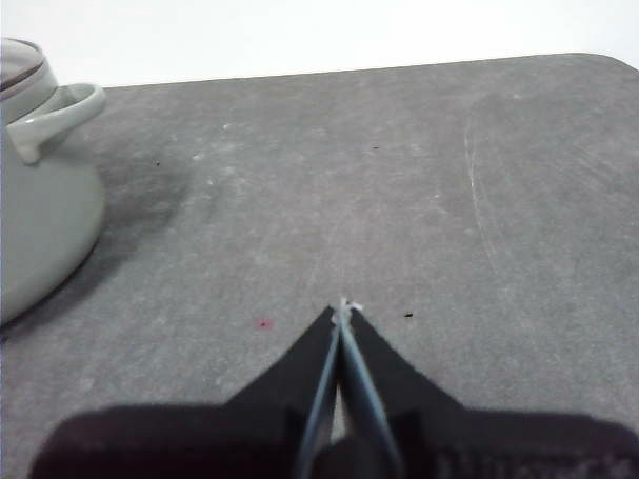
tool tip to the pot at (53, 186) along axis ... 0.17m
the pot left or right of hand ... Left
